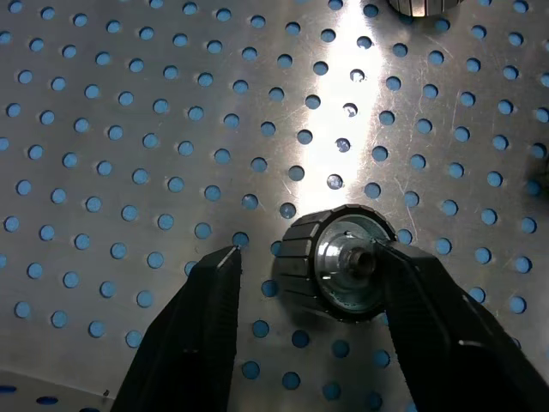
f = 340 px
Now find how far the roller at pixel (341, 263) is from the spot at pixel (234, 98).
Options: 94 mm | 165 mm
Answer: 94 mm
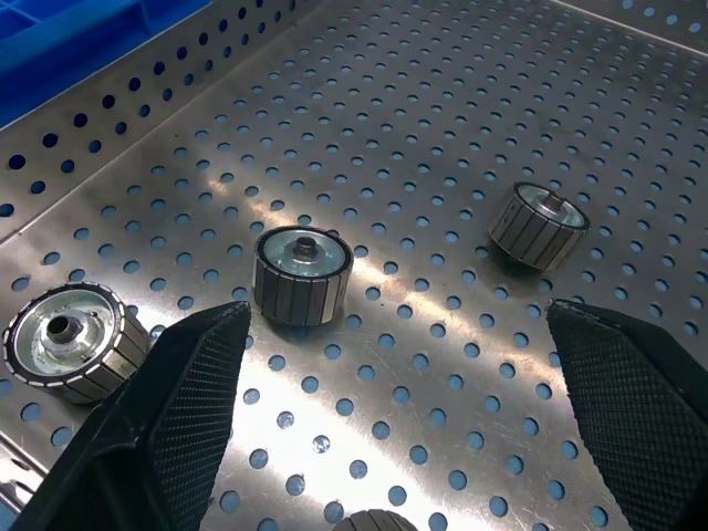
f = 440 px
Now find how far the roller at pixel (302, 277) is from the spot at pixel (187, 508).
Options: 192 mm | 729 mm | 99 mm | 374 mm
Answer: 99 mm
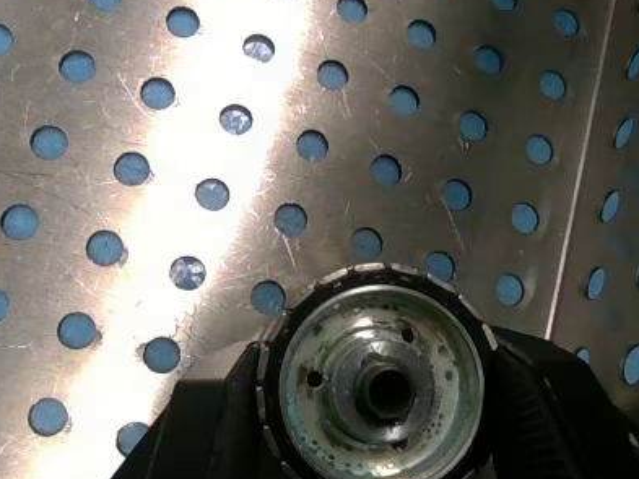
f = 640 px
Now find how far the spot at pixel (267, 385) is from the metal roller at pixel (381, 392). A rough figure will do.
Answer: 17 mm
